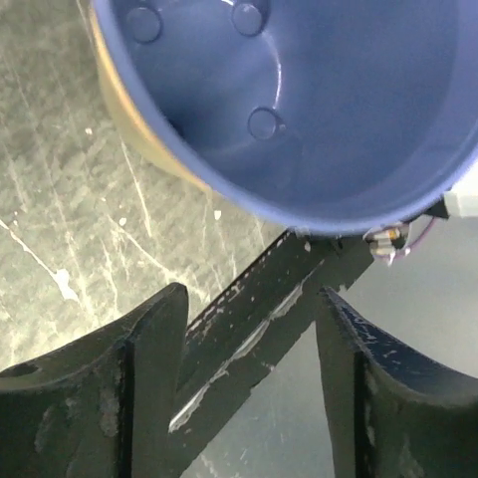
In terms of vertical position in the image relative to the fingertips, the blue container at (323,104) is further up.
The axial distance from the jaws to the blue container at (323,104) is 8.9 inches.
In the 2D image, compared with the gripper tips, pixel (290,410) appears lower.
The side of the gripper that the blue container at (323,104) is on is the right.
